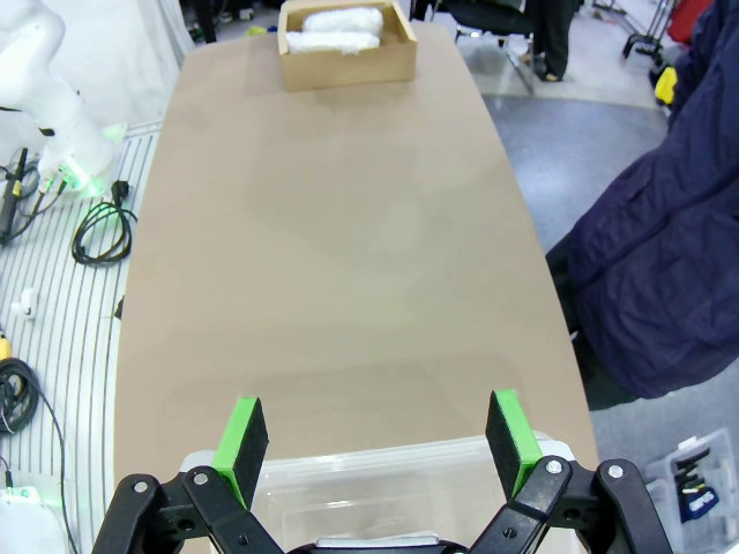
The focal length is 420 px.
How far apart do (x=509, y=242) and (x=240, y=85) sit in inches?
22.83

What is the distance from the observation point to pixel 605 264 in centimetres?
56.5

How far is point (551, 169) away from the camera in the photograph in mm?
1849

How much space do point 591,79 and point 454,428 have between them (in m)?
2.714

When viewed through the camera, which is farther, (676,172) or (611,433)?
(611,433)

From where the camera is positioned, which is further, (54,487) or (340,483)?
(54,487)

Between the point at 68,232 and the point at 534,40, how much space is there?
2490mm

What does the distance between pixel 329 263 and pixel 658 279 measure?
44.5 centimetres

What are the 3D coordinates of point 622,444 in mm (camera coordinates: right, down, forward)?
(936, 592, 1290)

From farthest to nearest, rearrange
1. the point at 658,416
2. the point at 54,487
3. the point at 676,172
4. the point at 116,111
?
1. the point at 116,111
2. the point at 658,416
3. the point at 54,487
4. the point at 676,172

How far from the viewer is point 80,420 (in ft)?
1.876

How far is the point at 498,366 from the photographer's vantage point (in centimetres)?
48.9

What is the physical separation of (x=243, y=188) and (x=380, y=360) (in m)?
0.335

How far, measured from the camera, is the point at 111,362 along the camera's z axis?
2.032 feet

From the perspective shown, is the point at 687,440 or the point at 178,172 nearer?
the point at 178,172

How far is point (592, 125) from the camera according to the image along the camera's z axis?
2030mm

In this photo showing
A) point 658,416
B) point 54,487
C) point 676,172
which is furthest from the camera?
point 658,416

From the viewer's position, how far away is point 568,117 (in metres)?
2.042

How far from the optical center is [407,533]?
406mm

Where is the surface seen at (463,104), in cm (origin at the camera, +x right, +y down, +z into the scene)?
(16.8, -32.9, 70.5)

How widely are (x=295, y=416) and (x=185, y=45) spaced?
7.351 ft

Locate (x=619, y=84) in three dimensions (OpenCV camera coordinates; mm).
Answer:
(1683, -1359, 2272)

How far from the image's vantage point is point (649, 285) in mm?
484
